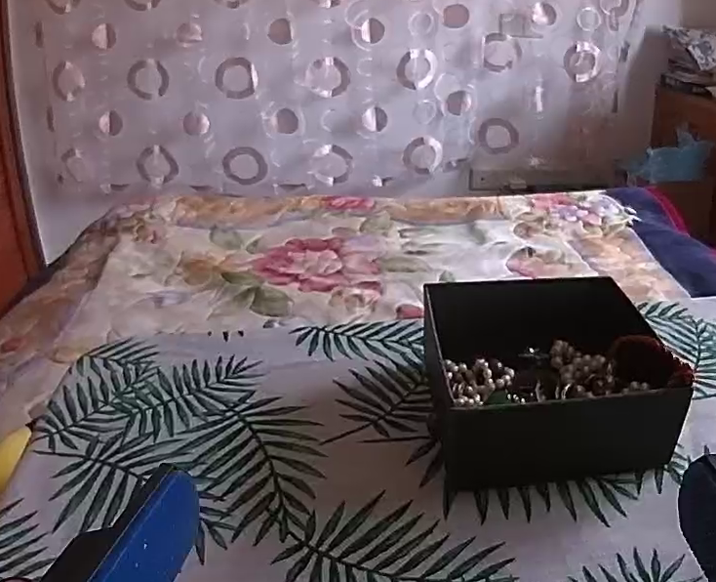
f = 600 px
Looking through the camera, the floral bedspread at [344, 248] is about 1.30 m away.
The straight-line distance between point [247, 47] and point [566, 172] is 1.27 m.
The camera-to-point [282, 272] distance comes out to 1.18 m.
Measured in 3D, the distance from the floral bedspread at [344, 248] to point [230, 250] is 0.25 m.
